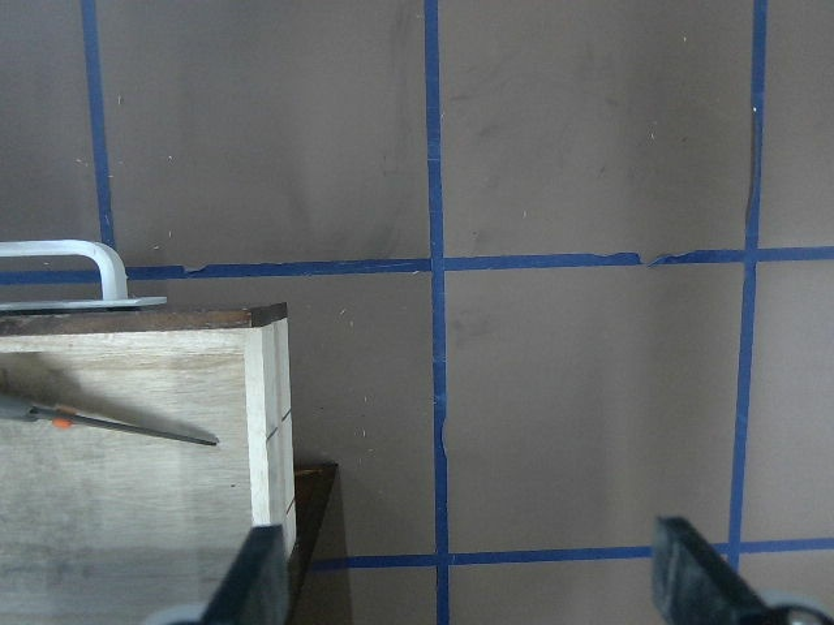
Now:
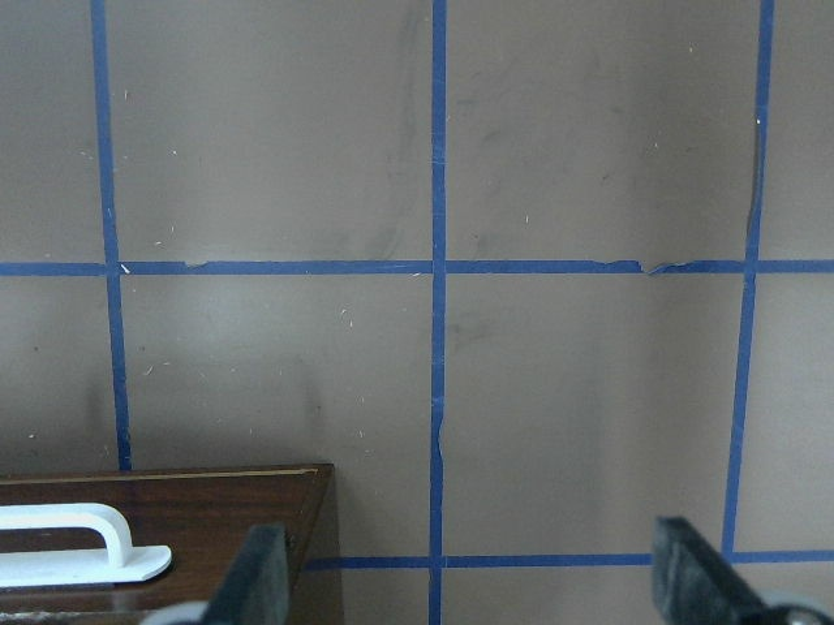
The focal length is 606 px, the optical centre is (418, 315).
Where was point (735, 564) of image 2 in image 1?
[743, 555]
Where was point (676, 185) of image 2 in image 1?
[674, 176]
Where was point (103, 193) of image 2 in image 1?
[100, 199]
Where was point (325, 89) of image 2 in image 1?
[318, 89]
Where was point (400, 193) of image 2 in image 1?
[397, 191]
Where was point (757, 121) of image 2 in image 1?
[754, 109]
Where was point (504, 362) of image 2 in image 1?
[506, 358]
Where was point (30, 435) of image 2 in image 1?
hidden
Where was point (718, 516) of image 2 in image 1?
[724, 506]
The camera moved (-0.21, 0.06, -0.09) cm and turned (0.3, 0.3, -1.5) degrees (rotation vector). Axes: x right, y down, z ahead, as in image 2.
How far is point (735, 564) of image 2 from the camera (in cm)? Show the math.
In image 1: (743, 555)
Lens distortion: small
Without the rotation = (743, 555) rotated by (-0.3, -0.3, 1.5) degrees = (733, 566)
Parallax in x = 733 - 735 = -2 px, too small to triangulate
Estimated depth ≈ 49.2 cm
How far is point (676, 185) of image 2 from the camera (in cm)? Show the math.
In image 1: (674, 176)
Lens distortion: small
Without the rotation = (674, 176) rotated by (-0.3, -0.3, 1.5) degrees = (673, 186)
Parallax in x = 673 - 676 = -3 px, too small to triangulate
Estimated depth ≈ 44.8 cm
